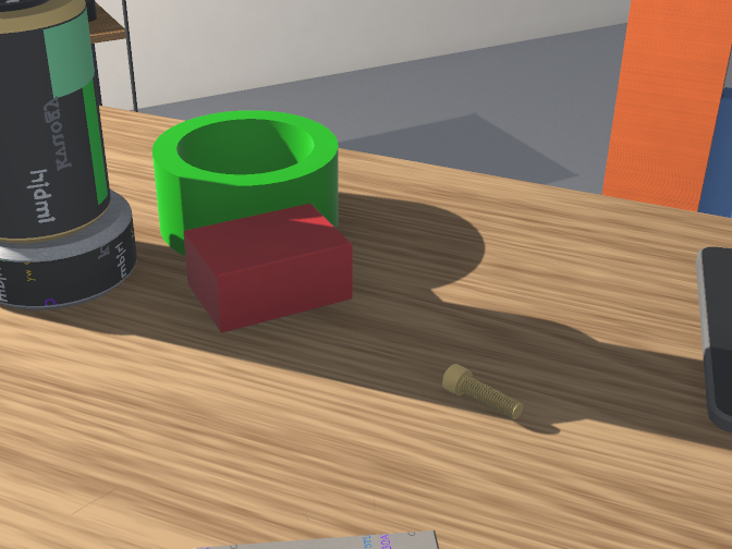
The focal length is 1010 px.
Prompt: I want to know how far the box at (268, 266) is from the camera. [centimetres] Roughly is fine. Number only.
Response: 48

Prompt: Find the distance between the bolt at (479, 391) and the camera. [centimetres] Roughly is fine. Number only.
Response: 44

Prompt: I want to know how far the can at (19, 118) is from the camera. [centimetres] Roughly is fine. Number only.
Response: 45

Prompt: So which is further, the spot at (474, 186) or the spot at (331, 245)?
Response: spot at (474, 186)

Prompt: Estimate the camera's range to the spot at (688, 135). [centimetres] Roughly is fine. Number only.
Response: 206

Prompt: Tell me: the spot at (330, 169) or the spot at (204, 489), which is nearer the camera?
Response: spot at (204, 489)

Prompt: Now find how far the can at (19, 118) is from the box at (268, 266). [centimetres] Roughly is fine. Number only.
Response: 13

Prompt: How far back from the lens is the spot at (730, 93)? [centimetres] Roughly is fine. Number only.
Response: 208

